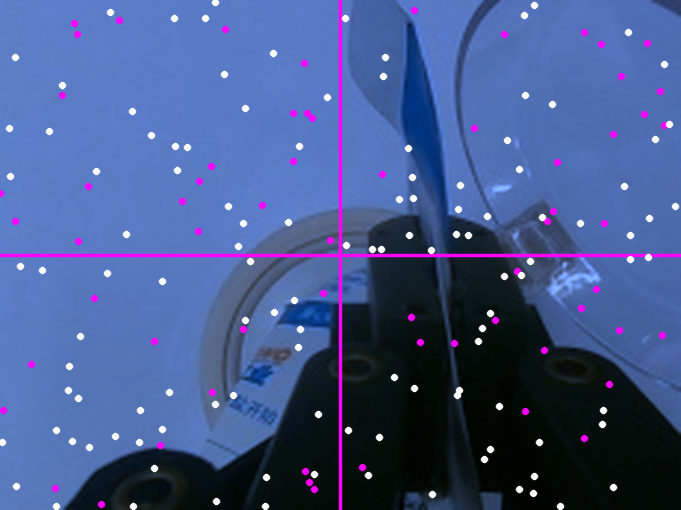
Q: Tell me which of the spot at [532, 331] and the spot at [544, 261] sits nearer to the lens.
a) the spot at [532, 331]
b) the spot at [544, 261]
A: a
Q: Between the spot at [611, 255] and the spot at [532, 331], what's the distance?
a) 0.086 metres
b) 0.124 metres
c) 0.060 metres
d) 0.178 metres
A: c
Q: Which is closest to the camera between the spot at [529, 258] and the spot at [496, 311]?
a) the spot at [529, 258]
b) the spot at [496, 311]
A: b
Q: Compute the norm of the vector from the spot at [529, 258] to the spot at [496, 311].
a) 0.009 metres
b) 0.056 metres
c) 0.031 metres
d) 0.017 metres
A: b
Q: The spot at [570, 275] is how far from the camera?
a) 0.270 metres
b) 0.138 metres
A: b
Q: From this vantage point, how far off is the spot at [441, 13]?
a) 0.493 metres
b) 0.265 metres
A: b
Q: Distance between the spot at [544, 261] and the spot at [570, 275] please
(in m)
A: 0.007 metres
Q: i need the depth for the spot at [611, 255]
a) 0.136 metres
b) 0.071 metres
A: a
